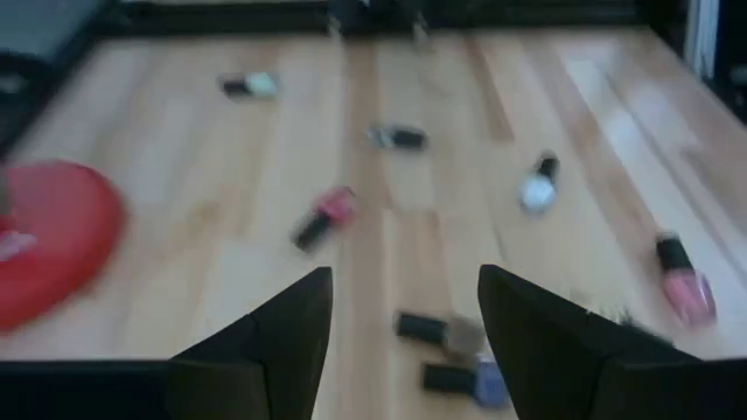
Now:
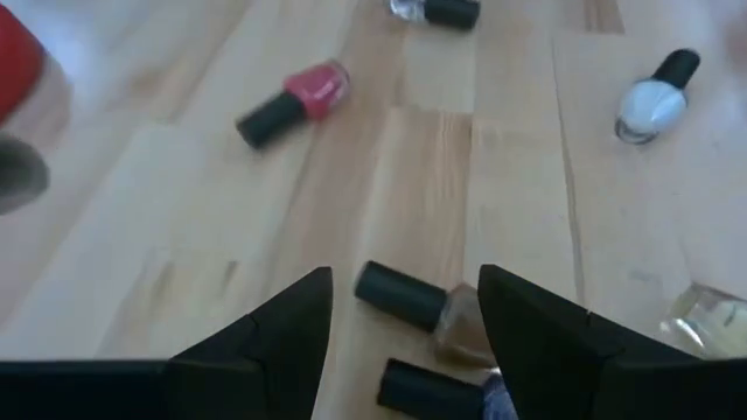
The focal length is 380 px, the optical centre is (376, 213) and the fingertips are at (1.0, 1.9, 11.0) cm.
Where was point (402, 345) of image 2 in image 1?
[427, 354]
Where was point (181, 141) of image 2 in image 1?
[250, 251]
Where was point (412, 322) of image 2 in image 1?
[431, 340]
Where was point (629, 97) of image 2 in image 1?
[525, 187]
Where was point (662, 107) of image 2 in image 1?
[543, 195]
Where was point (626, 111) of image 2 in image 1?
[525, 197]
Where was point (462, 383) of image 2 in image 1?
[464, 369]
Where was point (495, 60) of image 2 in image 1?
[443, 167]
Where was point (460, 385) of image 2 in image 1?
[464, 368]
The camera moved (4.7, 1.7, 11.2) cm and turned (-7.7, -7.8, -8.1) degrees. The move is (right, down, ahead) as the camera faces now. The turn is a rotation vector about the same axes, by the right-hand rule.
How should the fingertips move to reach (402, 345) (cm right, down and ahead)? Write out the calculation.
Match in image 1: (427, 354)
Lens distortion: small
With the camera's turn undone = (427, 354) rotated by (7.7, 7.8, 8.1) degrees = (461, 310)
Shift in x = 461 - 402 = 59 px
Pixels from centre = 461 - 376 = 85 px
Depth = (focal length · move right - pixels from centre · move ahead) / shift = (380 · 4.7 - 85 · 11.2) / 59 = (1786 - 952) / 59 = 834 / 59 = 14.1 cm
Right of the camera = (x - centre x) · depth / focal length = (402 - 376) · 14.1 / 380 = 1.0 cm
Down from the camera = (y - centre y) · depth / focal length = (345 - 213) · 14.1 / 380 = 4.9 cm
Offset = (right, down, depth) - fingertips = (1.0, 4.9, 14.1) - (1.0, 1.9, 11.0) = (0.0, 3.0, 3.1) cm
Would the fingertips close on that exact spot? no
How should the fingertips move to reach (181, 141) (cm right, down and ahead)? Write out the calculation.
Match in image 1: (250, 251)
Lens distortion: small
With the camera's turn undone = (250, 251) rotated by (7.7, 7.8, 8.1) degrees = (305, 186)
Shift in x = 305 - 181 = 124 px
Pixels from centre = 305 - 376 = -71 px
Depth = (focal length · move right - pixels from centre · move ahead) / shift = (380 · 4.7 - (-71) · 11.2) / 124 = (1786 - (-795.2)) / 124 = 2581.2 / 124 = 20.8 cm
Right of the camera = (x - centre x) · depth / focal length = (181 - 376) · 20.8 / 380 = -10.7 cm
Down from the camera = (y - centre y) · depth / focal length = (141 - 213) · 20.8 / 380 = -3.9 cm
Offset = (right, down, depth) - fingertips = (-10.7, -3.9, 20.8) - (1.0, 1.9, 11.0) = (-11.7, -5.8, 9.8) cm
Would the fingertips close on that exact spot? no
